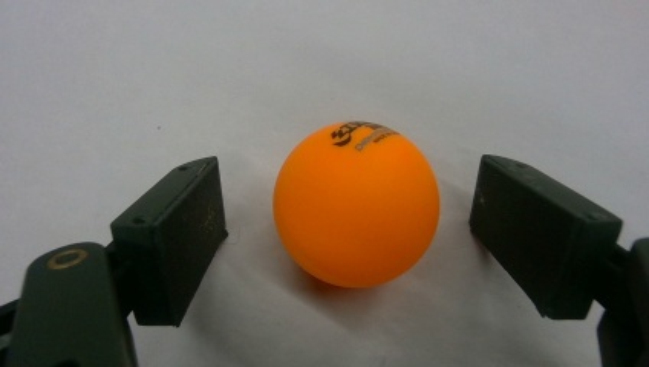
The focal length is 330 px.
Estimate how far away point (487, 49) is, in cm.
13.2
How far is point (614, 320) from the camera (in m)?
0.06
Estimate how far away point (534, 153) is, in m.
0.11
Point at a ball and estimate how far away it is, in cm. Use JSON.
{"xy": [355, 205], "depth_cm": 7.3}
